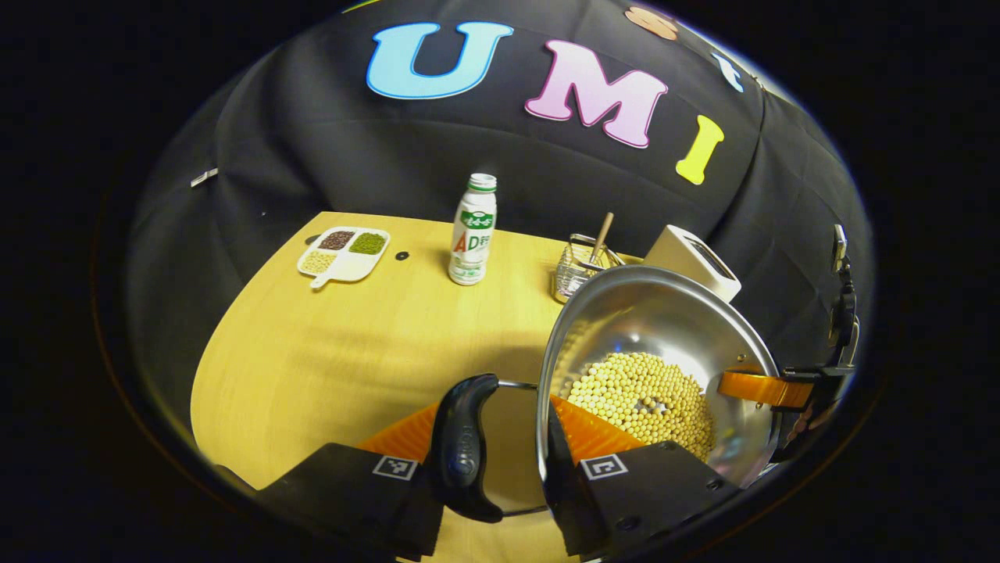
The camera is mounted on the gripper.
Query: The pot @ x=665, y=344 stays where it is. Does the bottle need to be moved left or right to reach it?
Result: right
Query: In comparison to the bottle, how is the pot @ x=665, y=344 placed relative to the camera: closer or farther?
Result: closer
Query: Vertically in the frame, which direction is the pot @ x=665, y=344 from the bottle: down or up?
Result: down
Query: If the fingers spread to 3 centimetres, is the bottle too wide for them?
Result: yes
